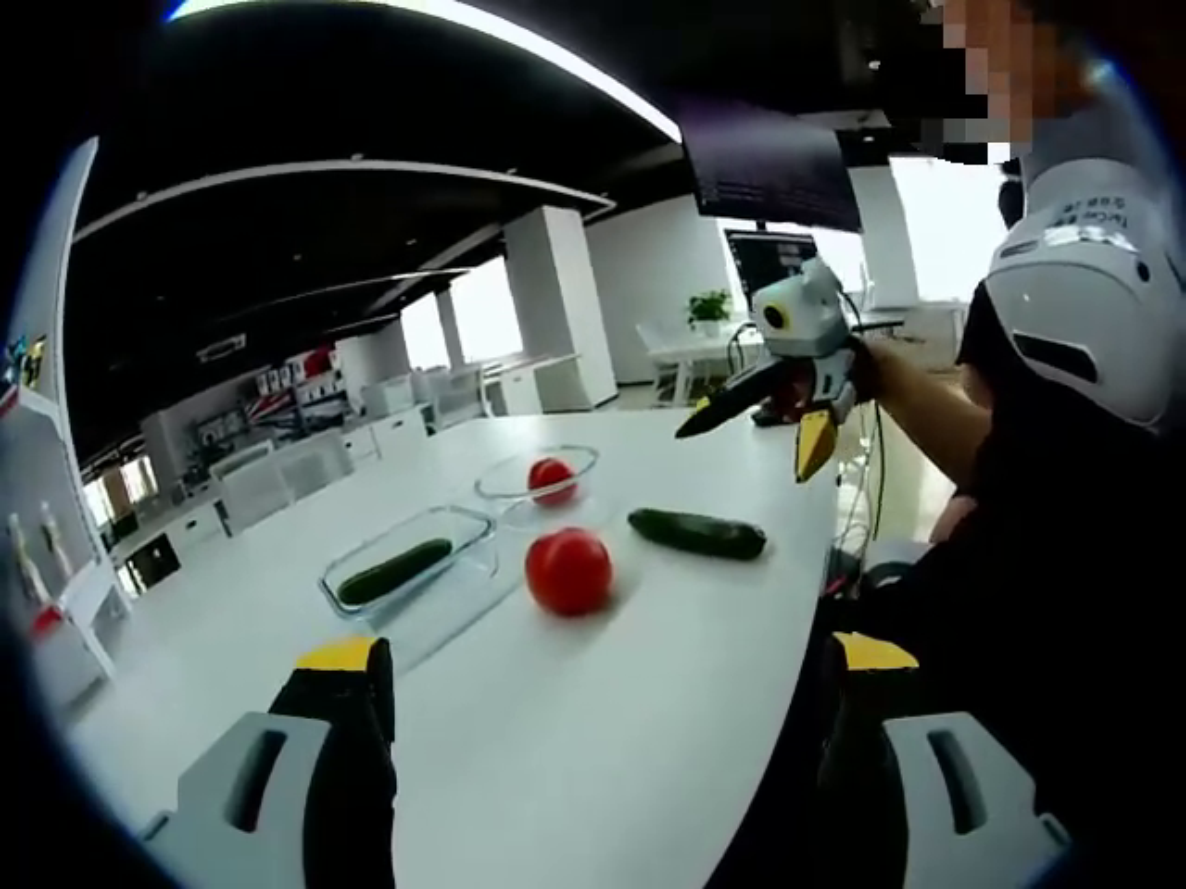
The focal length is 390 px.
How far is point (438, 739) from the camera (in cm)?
20.0
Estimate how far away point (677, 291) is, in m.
4.58
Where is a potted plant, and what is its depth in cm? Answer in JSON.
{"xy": [706, 306], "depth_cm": 269.7}
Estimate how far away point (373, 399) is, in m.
2.42
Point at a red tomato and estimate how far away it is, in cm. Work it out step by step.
Position in the image: (569, 573)
Opposite edges: (560, 529), (577, 615)
Apparent span = √((577 − 560)² + (615 − 529)²) = 88 px
True span ≈ 7.4 cm
Depth = focal length × true span ÷ apparent span = 390 × 7.4 ÷ 88 = 32.8 cm
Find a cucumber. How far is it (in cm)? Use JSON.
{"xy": [706, 536], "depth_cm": 35.4}
